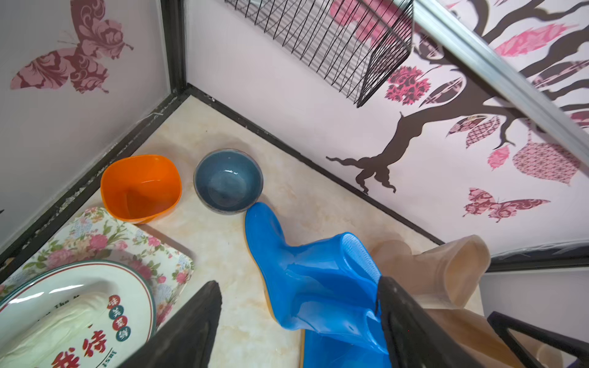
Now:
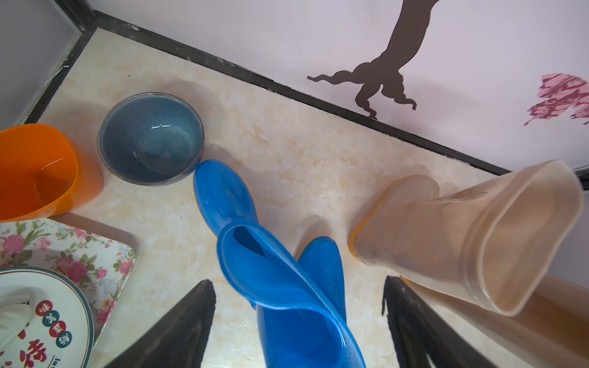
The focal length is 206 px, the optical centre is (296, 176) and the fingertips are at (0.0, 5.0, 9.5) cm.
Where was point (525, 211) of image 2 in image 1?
[464, 262]
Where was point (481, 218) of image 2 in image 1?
[440, 264]
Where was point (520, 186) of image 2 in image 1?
[459, 245]
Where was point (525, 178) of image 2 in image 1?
[462, 242]
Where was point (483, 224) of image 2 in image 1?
[442, 267]
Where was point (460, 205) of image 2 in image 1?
[427, 255]
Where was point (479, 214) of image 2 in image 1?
[439, 261]
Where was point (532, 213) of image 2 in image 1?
[467, 264]
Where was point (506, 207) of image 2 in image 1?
[453, 254]
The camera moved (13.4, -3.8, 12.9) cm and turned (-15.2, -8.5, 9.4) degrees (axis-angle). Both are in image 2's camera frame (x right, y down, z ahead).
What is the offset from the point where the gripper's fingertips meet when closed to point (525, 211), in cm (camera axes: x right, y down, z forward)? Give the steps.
Match in image 1: (464, 262)
Lens distortion: small, but non-square pixels can throw off triangulation
Estimated depth ~ 20.5 cm
Right of the camera ~ 22.9 cm
Down from the camera ~ 3.3 cm
From the fingertips = (right, down, depth) - fingertips = (22.9, 3.3, 20.5) - (0.0, 5.0, 9.5) = (22.9, -1.7, 11.0) cm
Between the fingers? no
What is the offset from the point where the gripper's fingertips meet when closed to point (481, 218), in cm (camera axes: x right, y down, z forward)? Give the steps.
Match in image 1: (440, 264)
Lens distortion: small, but non-square pixels can throw off triangulation
Estimated depth ~ 17.4 cm
Right of the camera = (x - centre x) * depth / focal length = (481 - 296) * 17.4 / 206 = 15.6 cm
Down from the camera = (y - centre y) * depth / focal length = (218 - 176) * 17.4 / 206 = 3.5 cm
From the fingertips = (right, down, depth) - fingertips = (15.6, 3.5, 17.4) - (0.0, 5.0, 9.5) = (15.6, -1.5, 7.9) cm
Between the fingers? no
